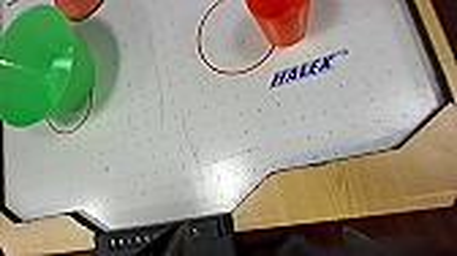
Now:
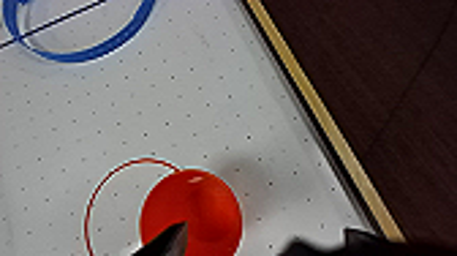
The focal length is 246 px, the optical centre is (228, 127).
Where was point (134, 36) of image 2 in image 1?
out of view
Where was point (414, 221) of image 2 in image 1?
out of view
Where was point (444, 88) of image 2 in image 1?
out of view
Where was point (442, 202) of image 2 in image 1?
out of view
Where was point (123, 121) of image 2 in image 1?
out of view
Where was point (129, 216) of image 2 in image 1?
[227, 30]
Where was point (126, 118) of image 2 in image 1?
out of view
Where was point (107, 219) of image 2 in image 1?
[212, 33]
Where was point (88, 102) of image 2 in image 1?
out of view
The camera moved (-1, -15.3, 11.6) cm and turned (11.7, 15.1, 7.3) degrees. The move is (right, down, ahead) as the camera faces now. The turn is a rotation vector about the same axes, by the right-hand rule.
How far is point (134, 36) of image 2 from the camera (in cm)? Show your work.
In image 1: out of view, so can't triangulate
Depth: about 31.0 cm
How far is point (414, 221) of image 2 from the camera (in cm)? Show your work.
In image 1: out of view, so can't triangulate
Depth: about 87.2 cm
